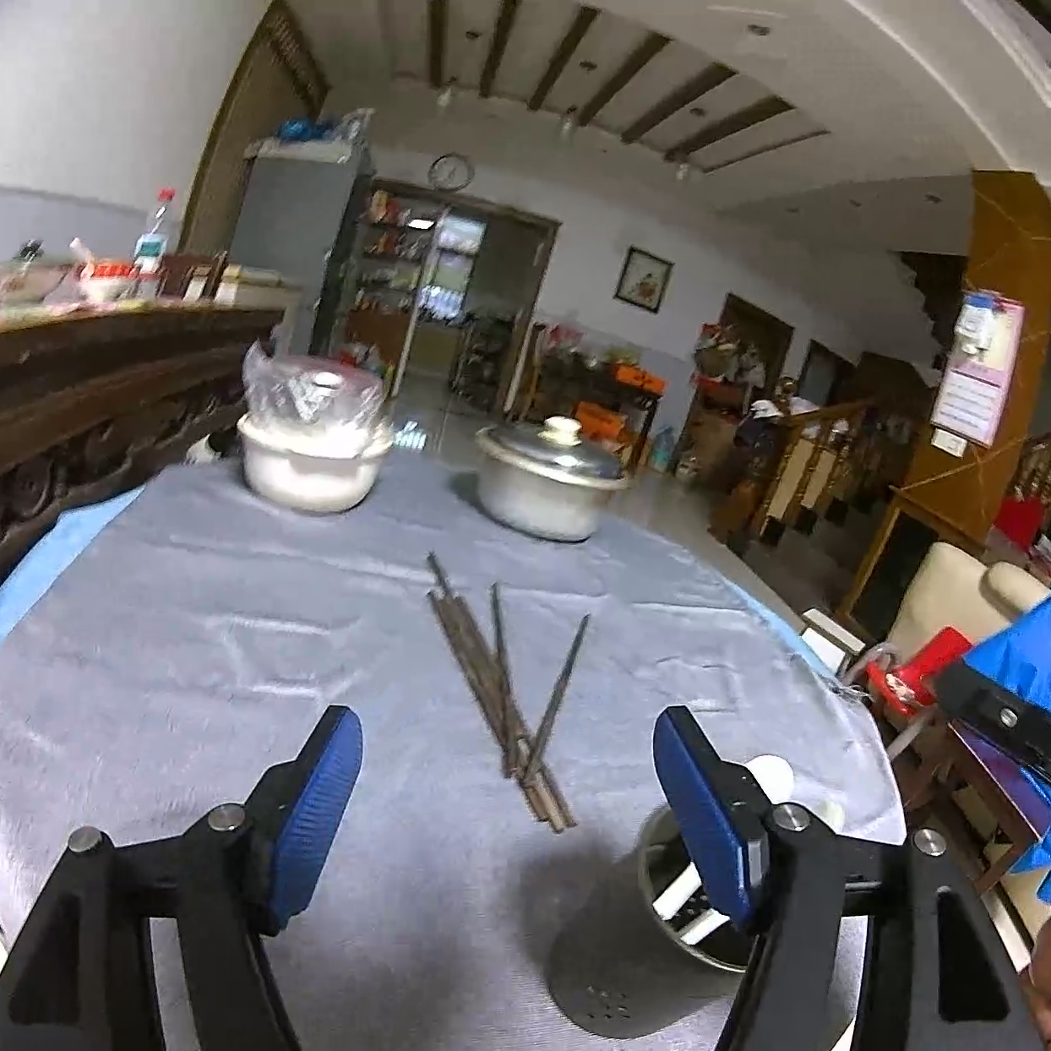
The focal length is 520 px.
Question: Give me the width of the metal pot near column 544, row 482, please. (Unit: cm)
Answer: My estimate is 19.4 cm.

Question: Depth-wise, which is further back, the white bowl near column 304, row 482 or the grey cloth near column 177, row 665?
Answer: the white bowl

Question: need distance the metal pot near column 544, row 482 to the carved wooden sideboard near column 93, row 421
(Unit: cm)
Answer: It comes to 52.0 cm.

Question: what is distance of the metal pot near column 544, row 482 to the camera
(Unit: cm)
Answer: Around 62.1 cm.

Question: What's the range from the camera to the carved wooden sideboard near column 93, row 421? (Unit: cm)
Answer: Roughly 38.0 cm.

